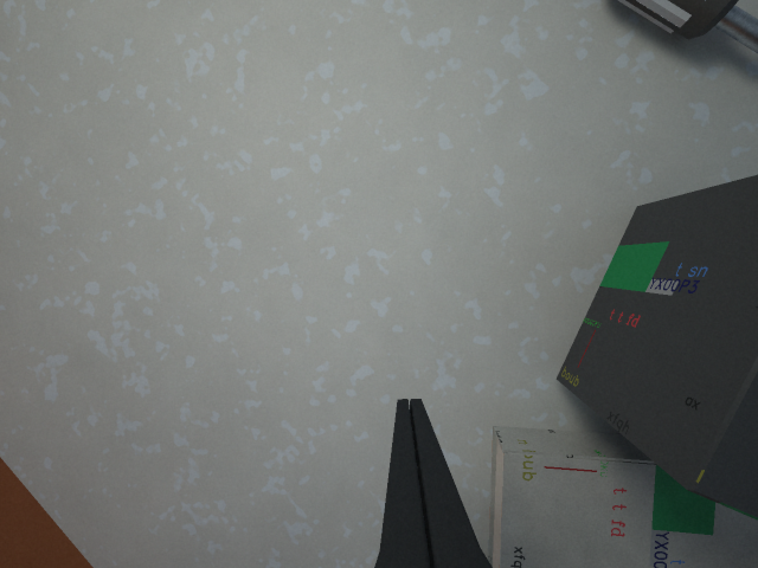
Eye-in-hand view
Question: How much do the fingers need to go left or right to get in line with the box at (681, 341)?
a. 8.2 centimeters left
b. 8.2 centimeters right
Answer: b.

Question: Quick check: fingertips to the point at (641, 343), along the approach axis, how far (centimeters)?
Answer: 2.5 centimeters

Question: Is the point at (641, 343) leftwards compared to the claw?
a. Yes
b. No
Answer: b.

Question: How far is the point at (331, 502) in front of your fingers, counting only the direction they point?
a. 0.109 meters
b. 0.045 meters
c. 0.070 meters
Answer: b.

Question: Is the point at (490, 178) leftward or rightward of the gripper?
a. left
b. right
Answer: b.

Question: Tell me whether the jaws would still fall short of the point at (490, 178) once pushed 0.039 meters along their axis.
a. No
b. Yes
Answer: b.

